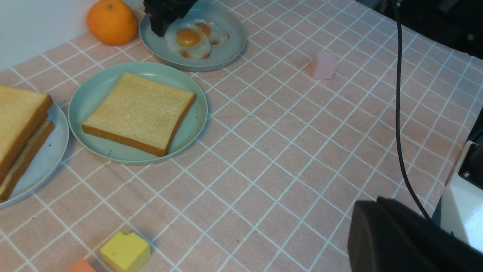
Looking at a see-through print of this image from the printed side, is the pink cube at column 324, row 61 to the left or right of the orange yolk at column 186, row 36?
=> Right
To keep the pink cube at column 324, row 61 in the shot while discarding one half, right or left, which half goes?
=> Left
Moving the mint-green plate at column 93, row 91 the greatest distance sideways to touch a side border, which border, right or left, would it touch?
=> Right
